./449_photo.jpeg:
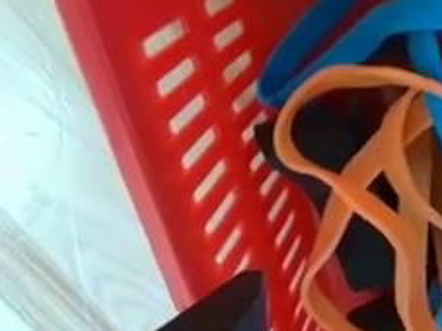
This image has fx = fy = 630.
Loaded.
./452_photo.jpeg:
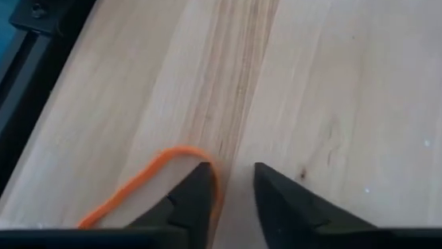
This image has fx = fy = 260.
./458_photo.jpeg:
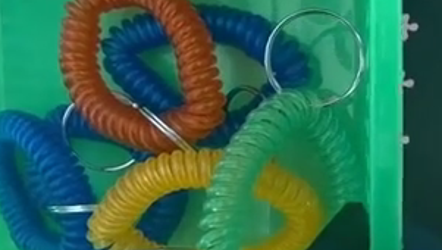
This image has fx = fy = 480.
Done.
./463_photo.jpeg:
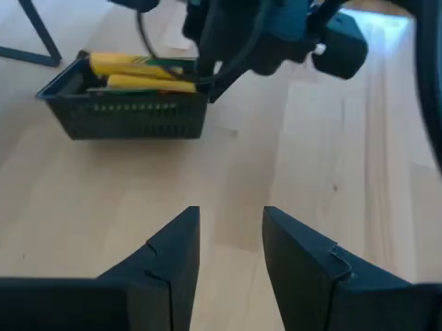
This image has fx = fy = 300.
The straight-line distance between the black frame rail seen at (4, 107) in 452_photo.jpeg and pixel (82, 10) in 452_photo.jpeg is 6 centimetres.
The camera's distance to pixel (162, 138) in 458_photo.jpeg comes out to 18 centimetres.
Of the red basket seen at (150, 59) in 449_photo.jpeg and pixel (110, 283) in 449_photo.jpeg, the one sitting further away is pixel (110, 283) in 449_photo.jpeg.
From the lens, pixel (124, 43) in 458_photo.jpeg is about 19 centimetres away.
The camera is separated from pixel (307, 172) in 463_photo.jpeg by 32 centimetres.
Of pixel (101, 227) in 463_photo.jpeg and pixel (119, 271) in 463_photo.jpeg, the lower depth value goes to pixel (119, 271) in 463_photo.jpeg.
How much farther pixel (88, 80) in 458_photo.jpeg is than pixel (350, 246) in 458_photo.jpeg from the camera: 11 centimetres.
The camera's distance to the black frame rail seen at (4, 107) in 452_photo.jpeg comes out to 11 centimetres.
